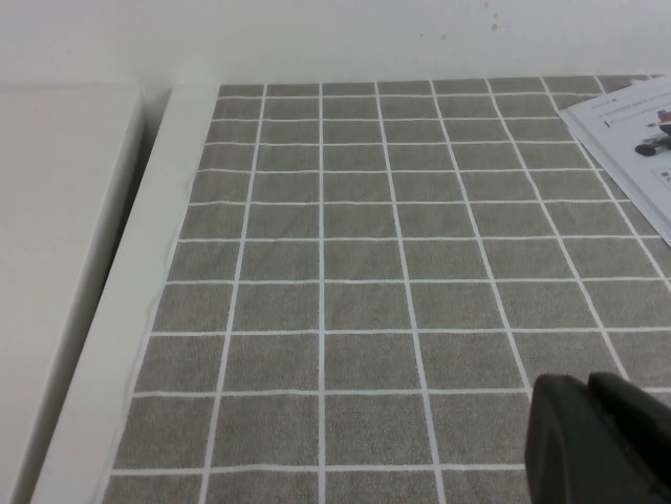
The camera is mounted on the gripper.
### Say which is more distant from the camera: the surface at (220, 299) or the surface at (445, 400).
The more distant is the surface at (220, 299).

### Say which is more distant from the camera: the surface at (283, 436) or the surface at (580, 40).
The more distant is the surface at (580, 40).

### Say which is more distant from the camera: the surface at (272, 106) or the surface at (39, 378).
The more distant is the surface at (272, 106).

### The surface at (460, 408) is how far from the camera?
Roughly 29.6 centimeters.

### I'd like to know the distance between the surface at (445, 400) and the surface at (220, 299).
Best guess: 13.5 centimeters.

